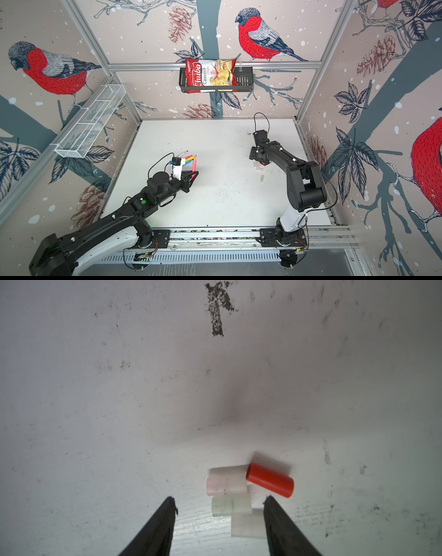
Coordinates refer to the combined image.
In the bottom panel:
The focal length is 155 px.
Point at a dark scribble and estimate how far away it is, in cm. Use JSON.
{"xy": [216, 309], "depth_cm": 14.4}
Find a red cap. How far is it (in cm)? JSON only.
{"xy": [270, 480], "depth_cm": 13.1}
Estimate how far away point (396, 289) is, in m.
0.129
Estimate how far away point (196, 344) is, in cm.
14.7
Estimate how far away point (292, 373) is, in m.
0.140
